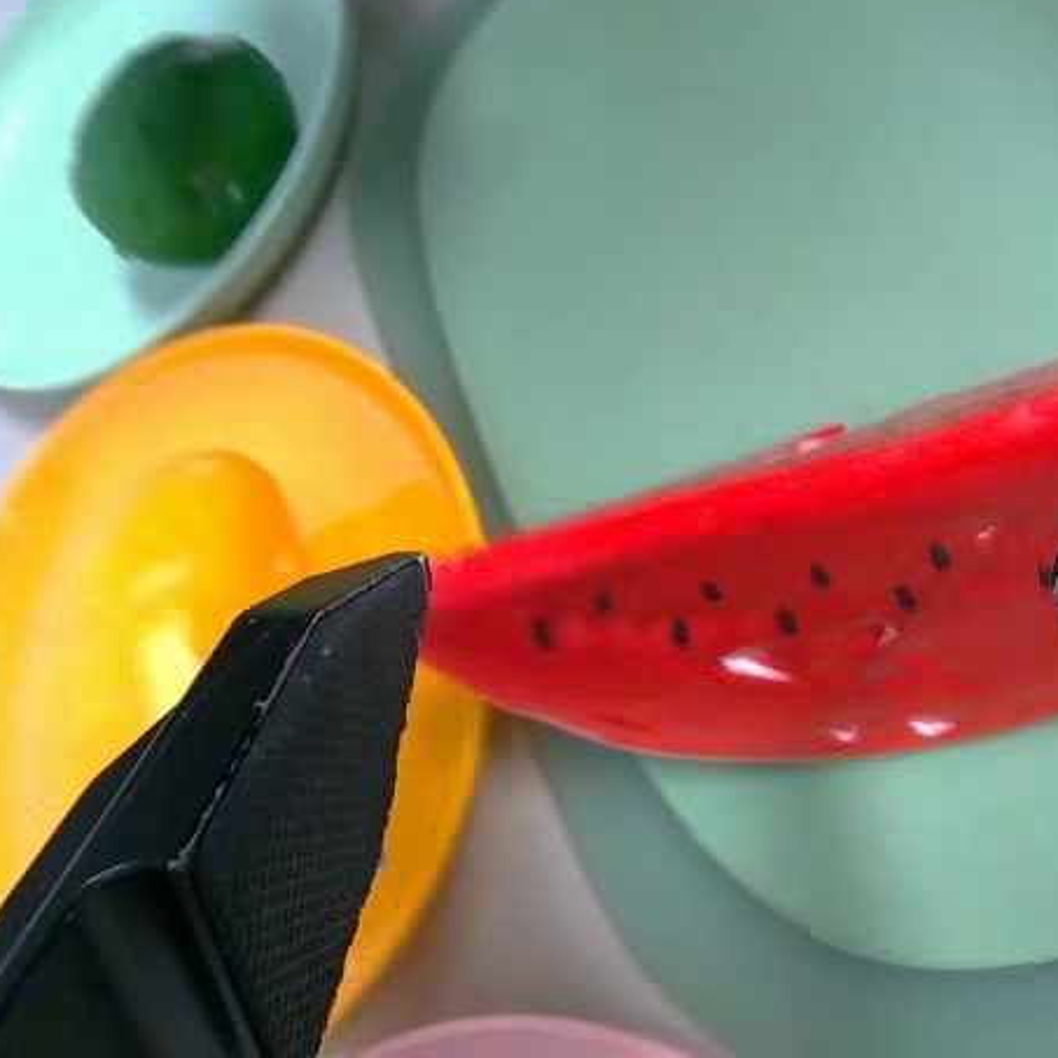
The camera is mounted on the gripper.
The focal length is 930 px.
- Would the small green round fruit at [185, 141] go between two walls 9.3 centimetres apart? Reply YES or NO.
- YES
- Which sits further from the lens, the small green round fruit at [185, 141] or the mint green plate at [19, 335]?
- the mint green plate
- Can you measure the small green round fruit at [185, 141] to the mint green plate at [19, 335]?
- 0.10 metres
